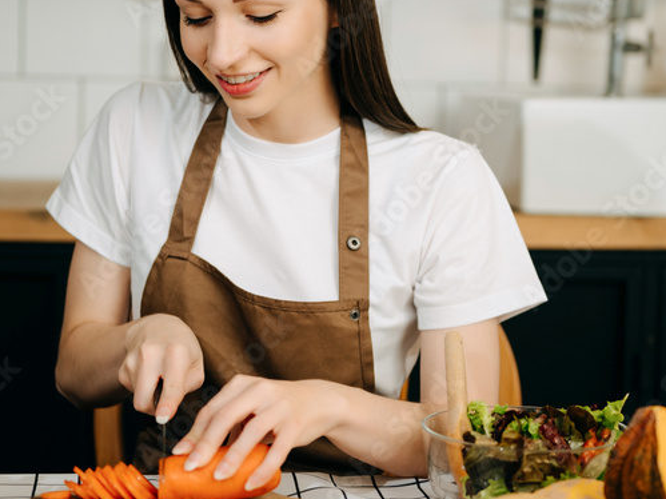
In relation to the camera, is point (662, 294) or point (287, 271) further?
point (662, 294)

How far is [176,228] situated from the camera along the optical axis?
4.84 feet

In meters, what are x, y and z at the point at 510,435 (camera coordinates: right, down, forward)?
(0.15, 0.16, 1.00)

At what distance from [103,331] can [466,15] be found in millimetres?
1421

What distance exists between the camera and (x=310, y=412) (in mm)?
1135

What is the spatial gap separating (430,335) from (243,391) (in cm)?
43

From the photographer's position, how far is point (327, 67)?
4.78 ft

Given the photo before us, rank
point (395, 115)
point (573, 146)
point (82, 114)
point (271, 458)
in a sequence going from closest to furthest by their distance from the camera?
point (271, 458), point (395, 115), point (573, 146), point (82, 114)

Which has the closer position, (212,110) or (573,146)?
(212,110)

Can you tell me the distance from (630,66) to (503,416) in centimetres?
173

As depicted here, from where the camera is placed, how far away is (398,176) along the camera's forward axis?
1476 millimetres

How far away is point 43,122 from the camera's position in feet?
8.10

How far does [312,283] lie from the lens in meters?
1.45

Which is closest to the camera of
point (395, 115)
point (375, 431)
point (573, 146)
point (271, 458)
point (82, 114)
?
point (271, 458)

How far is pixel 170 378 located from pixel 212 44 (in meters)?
0.39

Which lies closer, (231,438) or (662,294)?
(231,438)

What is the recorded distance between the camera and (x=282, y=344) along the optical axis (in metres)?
1.44

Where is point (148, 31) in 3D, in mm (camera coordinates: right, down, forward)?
(-400, -474, 2466)

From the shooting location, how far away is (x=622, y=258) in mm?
2138

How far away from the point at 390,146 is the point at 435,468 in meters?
0.57

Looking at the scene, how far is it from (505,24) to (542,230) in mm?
674

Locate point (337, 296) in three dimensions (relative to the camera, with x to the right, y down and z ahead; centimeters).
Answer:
(0, 6, 145)

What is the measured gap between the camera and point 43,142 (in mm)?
2477
